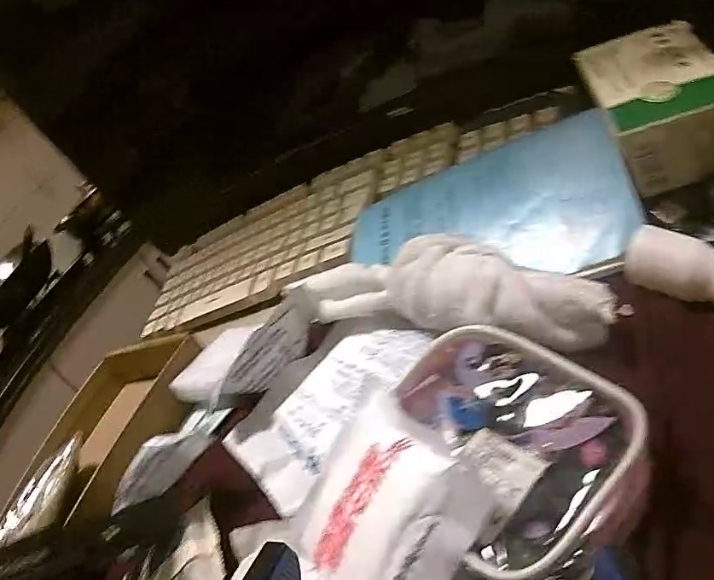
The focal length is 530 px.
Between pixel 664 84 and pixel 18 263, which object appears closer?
pixel 664 84

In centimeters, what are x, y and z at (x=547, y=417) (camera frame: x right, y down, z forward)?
(5.4, 3.5, 13.8)

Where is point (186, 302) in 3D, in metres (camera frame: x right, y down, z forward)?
(-0.162, 0.006, 0.480)

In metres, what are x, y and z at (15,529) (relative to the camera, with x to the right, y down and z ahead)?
(-0.284, 0.165, 0.323)

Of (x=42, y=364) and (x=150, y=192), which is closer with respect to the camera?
(x=150, y=192)

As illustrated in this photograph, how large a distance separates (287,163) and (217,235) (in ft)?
0.384

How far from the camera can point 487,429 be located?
0.147 meters

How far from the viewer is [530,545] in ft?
0.369

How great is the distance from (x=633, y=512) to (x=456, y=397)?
6.8cm

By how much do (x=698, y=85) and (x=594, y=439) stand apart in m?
0.174

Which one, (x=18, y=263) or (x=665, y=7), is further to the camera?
(x=18, y=263)

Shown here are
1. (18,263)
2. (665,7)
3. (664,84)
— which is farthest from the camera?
(18,263)

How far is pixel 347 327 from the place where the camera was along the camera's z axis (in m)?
0.275

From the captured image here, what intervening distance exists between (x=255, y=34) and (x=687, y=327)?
365 millimetres

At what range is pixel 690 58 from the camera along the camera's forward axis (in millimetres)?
201

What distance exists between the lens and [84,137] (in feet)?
1.642

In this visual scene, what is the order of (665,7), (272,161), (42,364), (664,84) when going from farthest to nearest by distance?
(42,364)
(272,161)
(665,7)
(664,84)

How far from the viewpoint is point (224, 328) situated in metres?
0.421

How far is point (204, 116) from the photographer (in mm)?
447

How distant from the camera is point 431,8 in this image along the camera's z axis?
322 mm

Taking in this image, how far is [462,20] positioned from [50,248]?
139.1 cm

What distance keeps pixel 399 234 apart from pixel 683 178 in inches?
6.32

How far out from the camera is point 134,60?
1.378 feet
